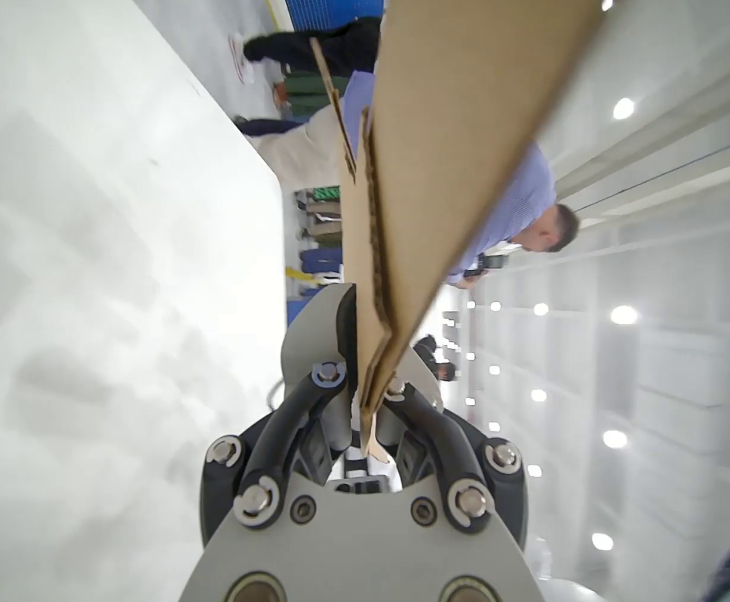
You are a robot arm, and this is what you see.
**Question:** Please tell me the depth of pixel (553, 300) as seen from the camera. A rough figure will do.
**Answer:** 561 cm.

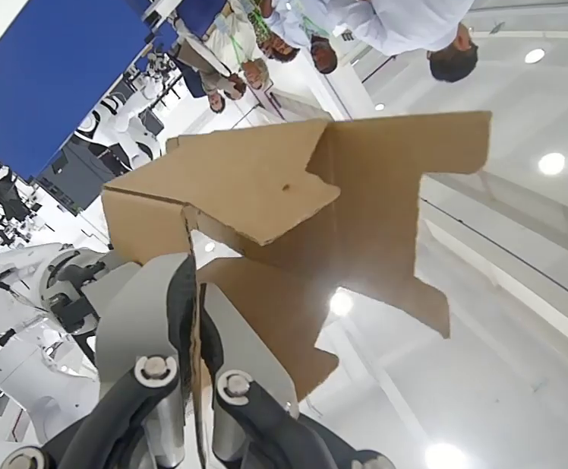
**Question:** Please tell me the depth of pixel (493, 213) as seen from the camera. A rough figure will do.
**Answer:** 522 cm.

